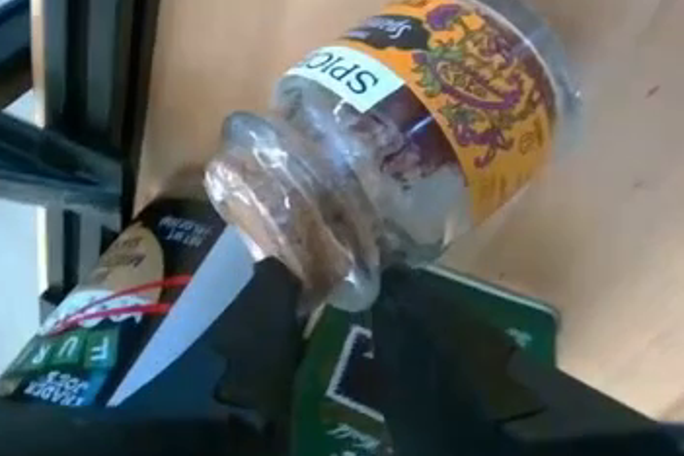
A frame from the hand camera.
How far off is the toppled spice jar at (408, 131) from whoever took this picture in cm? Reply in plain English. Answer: It's roughly 10.1 centimetres from the lens.
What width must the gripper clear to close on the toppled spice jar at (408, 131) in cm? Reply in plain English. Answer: About 4.1 centimetres.
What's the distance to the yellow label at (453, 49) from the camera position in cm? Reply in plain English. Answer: 10.7 centimetres, roughly.
